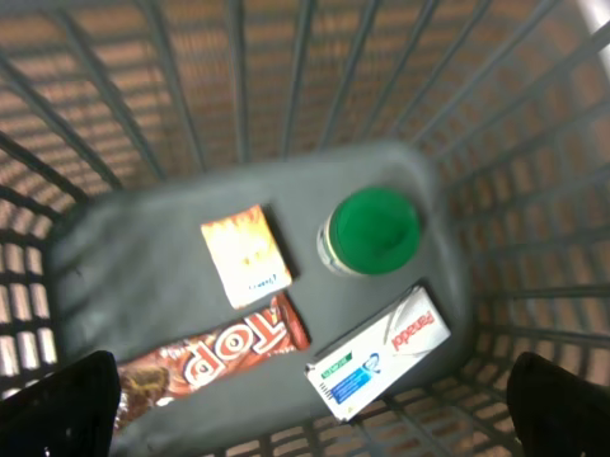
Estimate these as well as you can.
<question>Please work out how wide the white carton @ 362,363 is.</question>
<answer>I'd say 0.053 meters.</answer>
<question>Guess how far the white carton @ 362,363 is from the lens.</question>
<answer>It's 0.336 meters away.</answer>
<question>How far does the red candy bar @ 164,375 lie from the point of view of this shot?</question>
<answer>Maybe 0.330 meters.</answer>
